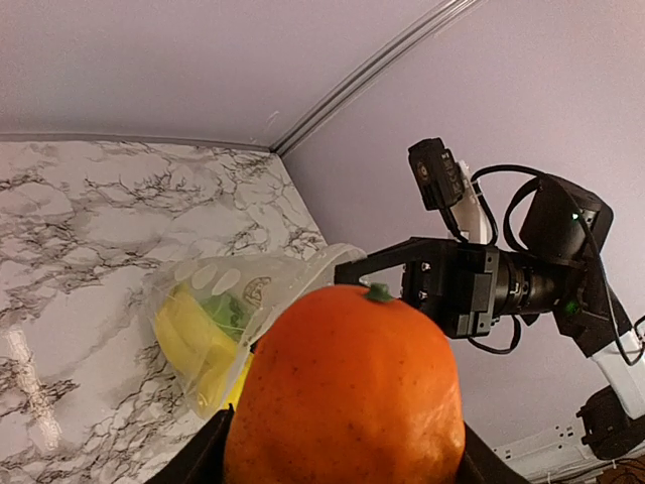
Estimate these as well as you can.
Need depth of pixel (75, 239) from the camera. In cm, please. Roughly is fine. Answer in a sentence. Seen from the camera, pixel (75, 239) lies at a depth of 33 cm.
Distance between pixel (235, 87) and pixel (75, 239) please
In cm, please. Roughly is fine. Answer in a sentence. The distance of pixel (235, 87) from pixel (75, 239) is about 36 cm.
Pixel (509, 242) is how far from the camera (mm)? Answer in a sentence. Relative to the camera, pixel (509, 242) sits at a depth of 273 mm.
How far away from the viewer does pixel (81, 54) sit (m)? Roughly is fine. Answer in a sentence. The distance from the camera to pixel (81, 54) is 0.29 m.
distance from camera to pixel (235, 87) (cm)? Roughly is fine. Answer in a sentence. The camera is separated from pixel (235, 87) by 53 cm.
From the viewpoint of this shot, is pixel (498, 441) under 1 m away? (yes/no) Yes
